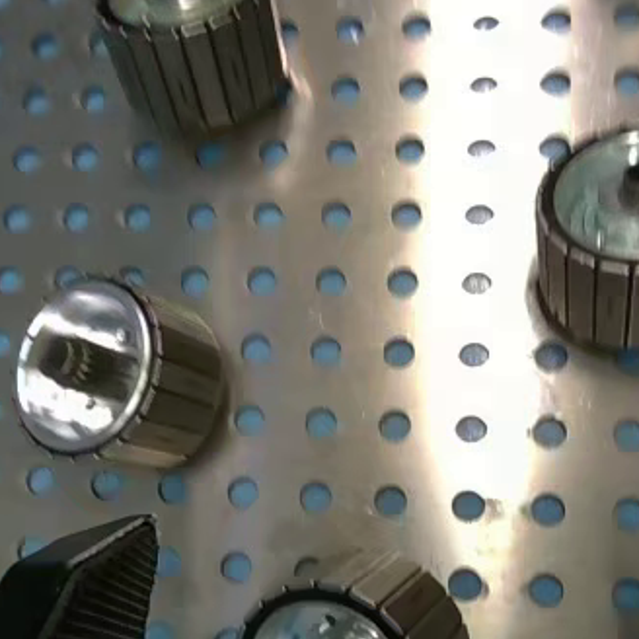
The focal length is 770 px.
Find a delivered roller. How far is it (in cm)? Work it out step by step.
Pixel: (187, 20)
Opposite edges: (112, 57), (277, 21)
Apparent span = √((277 - 112)² + (57 - 21)²) = 169 px
Real span ≈ 3.6 cm
Depth = focal length · real span / apparent span = 770 · 3.6 / 169 = 16.4 cm
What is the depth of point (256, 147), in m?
0.170
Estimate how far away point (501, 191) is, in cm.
15.7
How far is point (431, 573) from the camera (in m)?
0.140
